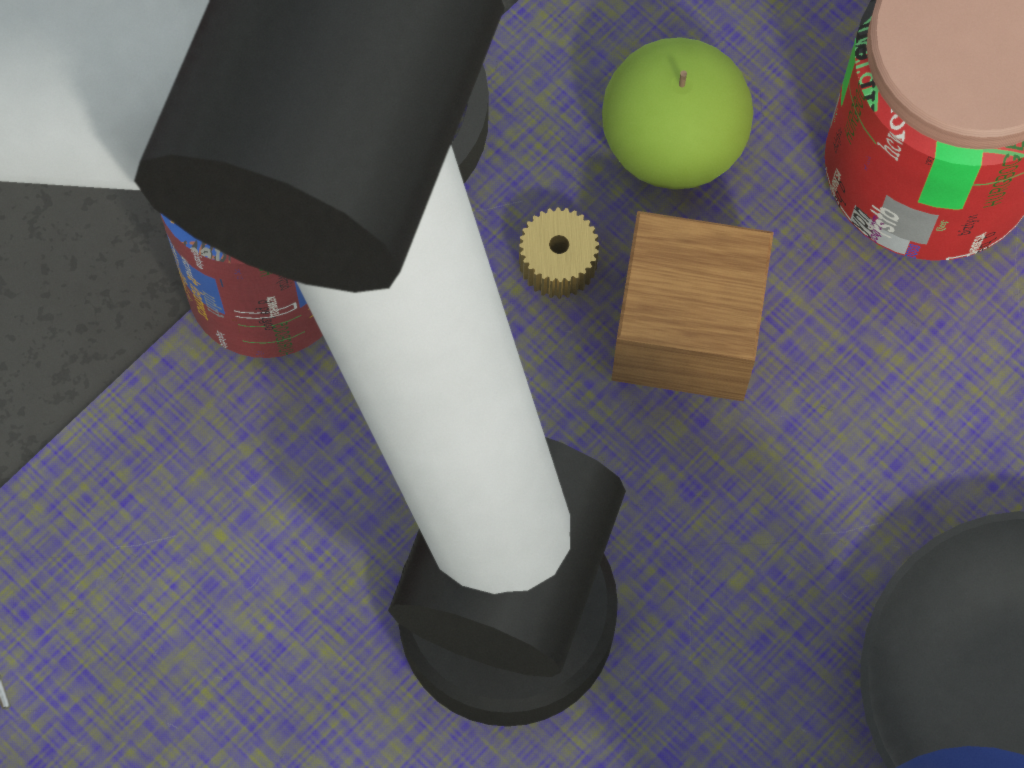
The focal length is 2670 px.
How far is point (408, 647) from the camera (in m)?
0.997
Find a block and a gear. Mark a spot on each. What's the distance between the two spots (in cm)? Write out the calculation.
Block: pixel (692, 306), depth: about 101.7 cm
Gear: pixel (555, 240), depth: about 106.7 cm
Offset in the image plane: about 5.8 cm
Depth offset = 106.7 - 101.7 = 5.0 cm
Straight-line distance = sqrt(offset in the image plane^2 + depth offset^2) = sqrt(5.8^2 + 5.0^2) = 7.7 cm
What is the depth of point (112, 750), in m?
1.017
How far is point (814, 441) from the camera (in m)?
1.056
